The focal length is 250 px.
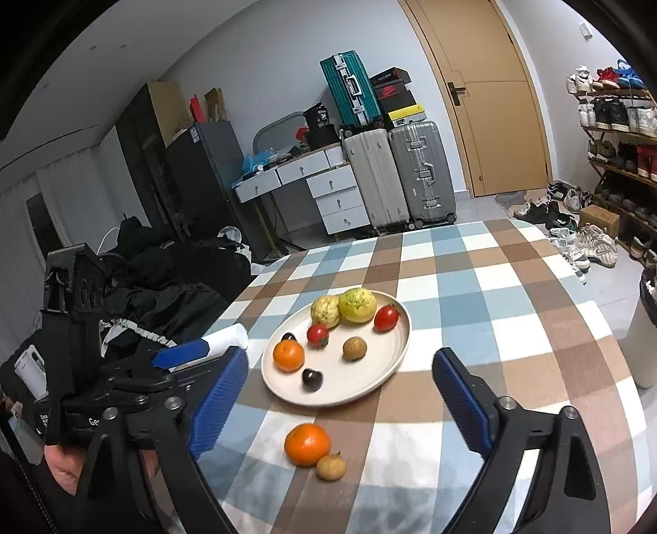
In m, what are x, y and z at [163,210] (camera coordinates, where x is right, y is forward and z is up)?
(-1.889, 2.123, 0.785)

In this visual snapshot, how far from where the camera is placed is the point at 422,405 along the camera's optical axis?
0.672 ft

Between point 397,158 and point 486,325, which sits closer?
point 486,325

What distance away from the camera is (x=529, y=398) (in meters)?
0.16

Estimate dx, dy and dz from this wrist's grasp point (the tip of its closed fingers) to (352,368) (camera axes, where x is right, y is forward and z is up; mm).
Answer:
(12, 142, -57)

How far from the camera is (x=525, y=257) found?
323 millimetres

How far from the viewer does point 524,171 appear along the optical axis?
1702mm

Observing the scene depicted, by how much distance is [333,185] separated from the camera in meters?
1.69

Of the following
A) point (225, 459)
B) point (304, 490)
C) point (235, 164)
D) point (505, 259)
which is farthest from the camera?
point (235, 164)

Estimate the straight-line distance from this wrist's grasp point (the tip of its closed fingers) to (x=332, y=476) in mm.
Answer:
120

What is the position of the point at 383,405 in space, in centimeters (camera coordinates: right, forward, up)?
(4.1, 22.0, -11.6)

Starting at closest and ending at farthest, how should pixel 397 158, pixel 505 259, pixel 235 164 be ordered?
1. pixel 505 259
2. pixel 397 158
3. pixel 235 164

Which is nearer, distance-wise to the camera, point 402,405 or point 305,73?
point 402,405

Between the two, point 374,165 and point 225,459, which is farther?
point 374,165

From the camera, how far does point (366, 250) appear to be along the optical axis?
544mm

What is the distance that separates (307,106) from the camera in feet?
5.95

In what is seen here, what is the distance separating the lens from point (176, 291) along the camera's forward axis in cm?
62.5

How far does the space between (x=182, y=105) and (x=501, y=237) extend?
3.16 metres

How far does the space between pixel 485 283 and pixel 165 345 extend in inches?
30.37

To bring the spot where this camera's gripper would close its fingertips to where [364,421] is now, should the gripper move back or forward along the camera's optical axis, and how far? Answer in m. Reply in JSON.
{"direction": "forward", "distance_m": 0.082}

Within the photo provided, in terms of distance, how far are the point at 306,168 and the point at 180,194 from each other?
4.260 feet

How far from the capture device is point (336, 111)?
67.88 inches

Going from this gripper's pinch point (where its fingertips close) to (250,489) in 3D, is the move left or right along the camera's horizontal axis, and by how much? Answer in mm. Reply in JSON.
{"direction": "left", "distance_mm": 86}

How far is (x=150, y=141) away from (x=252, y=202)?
1446 millimetres

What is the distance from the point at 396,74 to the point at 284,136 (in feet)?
3.68

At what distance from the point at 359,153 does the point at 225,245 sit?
3.598 feet

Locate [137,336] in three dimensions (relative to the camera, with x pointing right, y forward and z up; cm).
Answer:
(-61.8, 57.0, -15.8)
